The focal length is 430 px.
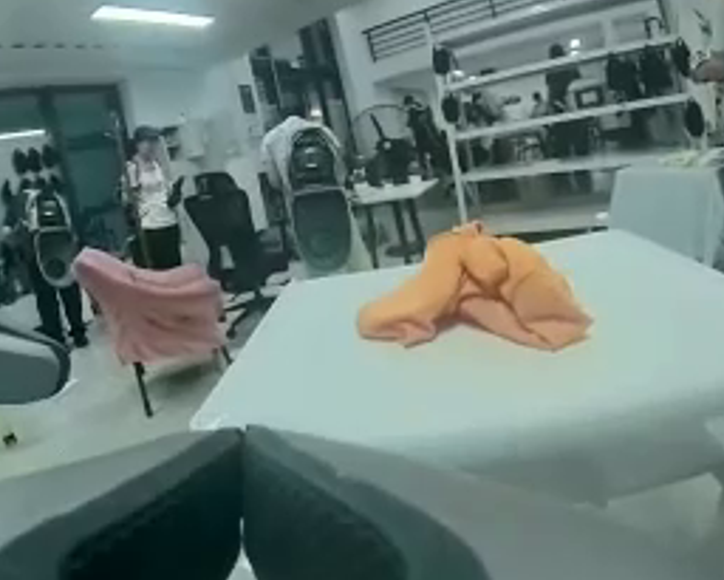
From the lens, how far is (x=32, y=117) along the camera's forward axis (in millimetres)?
3284

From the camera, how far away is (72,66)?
334.7 cm

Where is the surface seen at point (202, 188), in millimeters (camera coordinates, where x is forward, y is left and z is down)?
(2406, 955, -615)

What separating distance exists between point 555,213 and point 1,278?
508.9cm

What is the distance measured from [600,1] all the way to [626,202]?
66.32 inches

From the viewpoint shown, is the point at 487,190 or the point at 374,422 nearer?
the point at 374,422

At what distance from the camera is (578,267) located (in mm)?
807

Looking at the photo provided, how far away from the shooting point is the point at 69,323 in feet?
9.49

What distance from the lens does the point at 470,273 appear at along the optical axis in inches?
25.24

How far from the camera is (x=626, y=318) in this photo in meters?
0.58

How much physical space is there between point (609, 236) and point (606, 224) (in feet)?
8.74

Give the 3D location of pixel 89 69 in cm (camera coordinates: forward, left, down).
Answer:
(351.6, 281.6, -235.1)

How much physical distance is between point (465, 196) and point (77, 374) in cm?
354.6

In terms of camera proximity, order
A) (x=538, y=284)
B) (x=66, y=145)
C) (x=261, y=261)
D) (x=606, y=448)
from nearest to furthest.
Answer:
1. (x=606, y=448)
2. (x=538, y=284)
3. (x=261, y=261)
4. (x=66, y=145)

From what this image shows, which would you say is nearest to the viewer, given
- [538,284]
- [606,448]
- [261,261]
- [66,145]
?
[606,448]

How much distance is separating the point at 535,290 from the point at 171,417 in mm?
1839

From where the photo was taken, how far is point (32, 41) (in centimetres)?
269.3

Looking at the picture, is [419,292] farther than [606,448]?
Yes

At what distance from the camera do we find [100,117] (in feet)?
12.87

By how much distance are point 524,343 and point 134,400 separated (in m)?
2.11

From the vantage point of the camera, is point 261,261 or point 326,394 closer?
point 326,394

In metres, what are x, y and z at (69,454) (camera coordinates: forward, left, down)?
(1.598, 1.266, 0.797)

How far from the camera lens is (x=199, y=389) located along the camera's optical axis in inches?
84.11
